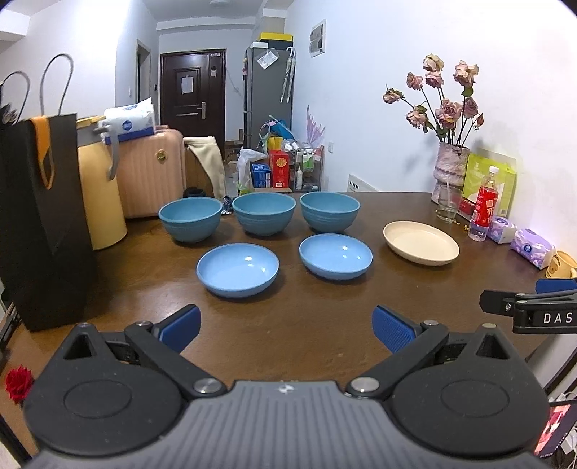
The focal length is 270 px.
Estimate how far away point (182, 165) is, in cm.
71.5
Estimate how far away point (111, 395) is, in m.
0.047
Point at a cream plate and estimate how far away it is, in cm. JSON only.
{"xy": [419, 243], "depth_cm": 62.7}
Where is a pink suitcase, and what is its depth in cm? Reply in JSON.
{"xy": [151, 176], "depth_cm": 65.0}
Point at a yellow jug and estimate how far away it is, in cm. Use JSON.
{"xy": [103, 207], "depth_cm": 52.5}
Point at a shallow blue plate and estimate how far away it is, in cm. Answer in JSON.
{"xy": [233, 271], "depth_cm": 50.2}
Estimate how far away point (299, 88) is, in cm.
275.7
